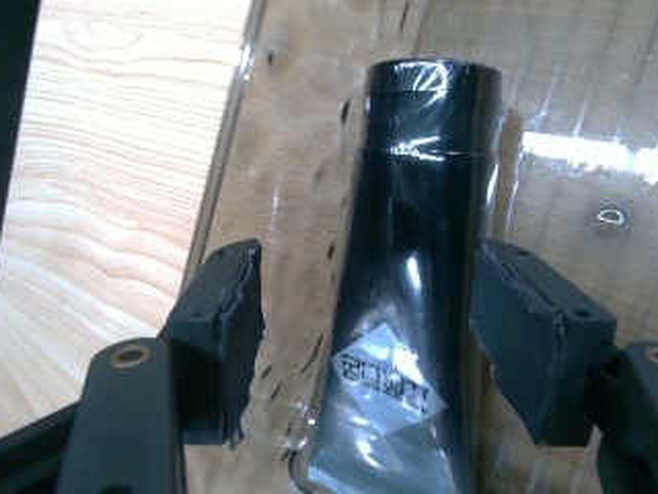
Input: Tell me the distance from the viewpoint to the spot at pixel (120, 120). Report lengths in mm.
Output: 234 millimeters.
Input: Please tell me the depth of the spot at pixel (439, 418) as seen from the camera. Report lengths in mm.
Output: 110 millimeters.
Input: Am I right that the spot at pixel (338, 215) is closer to the camera than the spot at pixel (79, 270), or not?
Output: Yes.
Input: Tell me the distance between the camera and the spot at pixel (471, 447). Report lengths in mm.
Output: 115 millimeters.
Input: What's the distance to the spot at pixel (327, 241) from the camera position (mm)?
Output: 148 millimeters.
Input: The spot at pixel (83, 324) is how far from the camera (mm)?
Output: 251 millimeters.
Input: The spot at pixel (471, 447) to the spot at pixel (83, 324), how far (mm)?
Output: 223 millimeters.
Input: Next, the distance between the spot at pixel (327, 241) and the spot at pixel (439, 418). Report lengths in mm.
Output: 65 millimeters.
